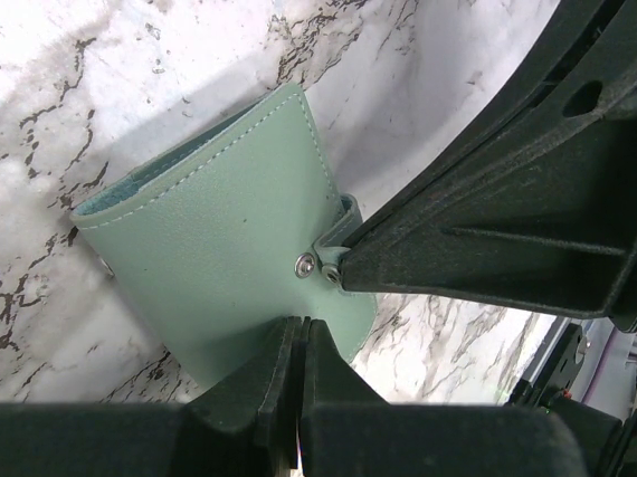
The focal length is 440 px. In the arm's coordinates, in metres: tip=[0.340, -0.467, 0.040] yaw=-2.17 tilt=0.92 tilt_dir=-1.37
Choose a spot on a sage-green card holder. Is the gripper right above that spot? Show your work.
Sage-green card holder: pixel (205, 235)
Spot straight below the gripper: (265, 312)
Gap right in the image ≈ -0.035 m
Gap up in the image ≈ 0.037 m
Image right, in the arm's axes = (cos(yaw), sin(yaw)) = (cos(-2.17), sin(-2.17)) = (-0.564, -0.826)
Image up, in the arm's axes = (-sin(yaw), cos(yaw)) = (0.826, -0.564)
Move = gap right × image right + gap up × image up = -0.035 × (-0.564, -0.826) + 0.037 × (0.826, -0.564) = (0.050, 0.008) m
Target = tip + move = (0.340, -0.467) + (0.050, 0.008) = (0.390, -0.459) m
Length of the move = √(0.050² + 0.008²) = 0.051 m
Lined up (within 0.02 m)? 0.051 ≥ 0.02, so no
